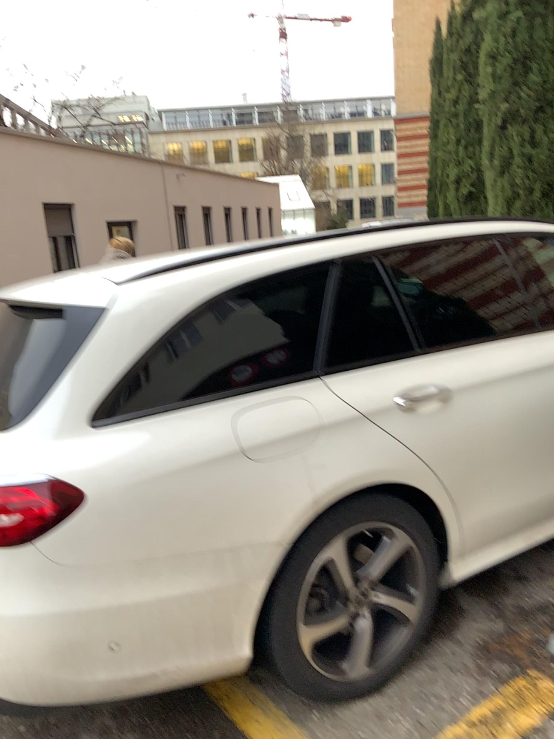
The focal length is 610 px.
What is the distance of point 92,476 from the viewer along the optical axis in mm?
1520

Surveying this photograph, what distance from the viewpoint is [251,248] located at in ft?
6.40

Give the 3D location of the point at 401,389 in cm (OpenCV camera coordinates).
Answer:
(40, 9, 195)

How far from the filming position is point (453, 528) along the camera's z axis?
2.07 m

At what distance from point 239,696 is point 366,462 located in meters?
0.88

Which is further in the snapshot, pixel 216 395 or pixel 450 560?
pixel 450 560

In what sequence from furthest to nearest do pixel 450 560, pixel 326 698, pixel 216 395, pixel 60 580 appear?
pixel 450 560
pixel 326 698
pixel 216 395
pixel 60 580

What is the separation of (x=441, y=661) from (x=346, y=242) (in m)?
1.45

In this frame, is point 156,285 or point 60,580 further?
point 156,285

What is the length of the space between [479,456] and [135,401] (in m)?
1.17

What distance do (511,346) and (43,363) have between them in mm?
1593

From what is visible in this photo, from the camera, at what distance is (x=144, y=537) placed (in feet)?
5.07

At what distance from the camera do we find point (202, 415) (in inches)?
66.6

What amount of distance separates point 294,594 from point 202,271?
1.00m

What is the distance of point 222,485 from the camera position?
5.36ft

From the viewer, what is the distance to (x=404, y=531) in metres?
1.96

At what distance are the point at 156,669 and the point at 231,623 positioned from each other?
0.22 metres

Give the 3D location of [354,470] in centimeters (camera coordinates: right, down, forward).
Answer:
(23, 32, 181)

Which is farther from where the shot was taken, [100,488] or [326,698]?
[326,698]

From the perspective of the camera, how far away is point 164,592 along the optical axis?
157cm

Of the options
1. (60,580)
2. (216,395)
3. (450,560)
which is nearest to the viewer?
(60,580)

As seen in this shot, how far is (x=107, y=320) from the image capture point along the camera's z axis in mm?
1705

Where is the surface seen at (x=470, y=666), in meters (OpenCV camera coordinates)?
(0.64, 1.01, 2.02)
